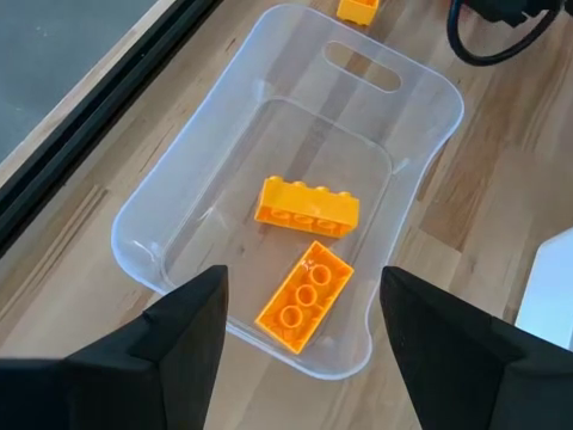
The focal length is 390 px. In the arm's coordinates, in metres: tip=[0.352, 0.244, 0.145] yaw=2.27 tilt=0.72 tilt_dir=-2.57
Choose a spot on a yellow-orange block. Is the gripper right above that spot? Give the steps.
Yellow-orange block: at (295, 207)
Spot straight below the gripper: (268, 329)
Gap right in the picture ≈ 0.015 m
Gap up in the picture ≈ 0.076 m
Picture right, in the arm's axes = (cos(yaw), sin(yaw)) = (cos(2.27), sin(2.27)) = (-0.644, 0.765)
Picture up, in the arm's axes = (-sin(yaw), cos(yaw)) = (-0.765, -0.644)
Move = gap right × picture right + gap up × picture up = 0.015 × (-0.644, 0.765) + 0.076 × (-0.765, -0.644) = (-0.068, -0.037) m
New position = tip + move = (0.352, 0.244) + (-0.068, -0.037) = (0.284, 0.207) m
Distance to move = √((-0.068)² + (-0.037)²) = 0.077 m
Lined up (within 0.02 m)? 0.077 ≥ 0.02, so no
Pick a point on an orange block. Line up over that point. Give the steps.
Orange block: at (293, 314)
Spot straight below the gripper: (268, 329)
Gap right in the picture ≈ 0.015 m
Gap up in the picture ≈ 0.008 m
Picture right, in the arm's axes = (cos(yaw), sin(yaw)) = (cos(2.27), sin(2.27)) = (-0.644, 0.765)
Picture up, in the arm's axes = (-sin(yaw), cos(yaw)) = (-0.765, -0.644)
Move = gap right × picture right + gap up × picture up = 0.015 × (-0.644, 0.765) + 0.008 × (-0.765, -0.644) = (-0.016, 0.006) m
New position = tip + move = (0.352, 0.244) + (-0.016, 0.006) = (0.336, 0.250) m
Distance to move = √((-0.016)² + 0.006²) = 0.017 m
Already lined up (within 0.02 m)? 0.017 < 0.02, so yes
